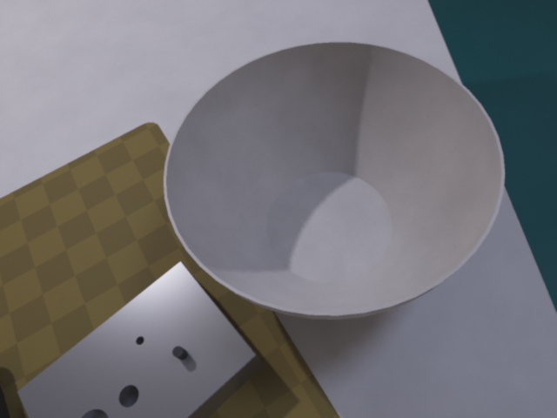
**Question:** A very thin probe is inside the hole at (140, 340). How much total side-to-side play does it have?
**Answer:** 0.6cm

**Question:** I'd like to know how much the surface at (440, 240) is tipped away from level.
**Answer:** 61 deg

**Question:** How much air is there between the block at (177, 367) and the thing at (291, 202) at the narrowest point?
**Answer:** 2.7cm

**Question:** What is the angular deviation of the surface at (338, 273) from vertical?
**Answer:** 90 deg

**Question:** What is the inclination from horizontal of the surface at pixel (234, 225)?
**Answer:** 54 deg

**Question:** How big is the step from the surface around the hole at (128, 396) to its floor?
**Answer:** 1.7cm

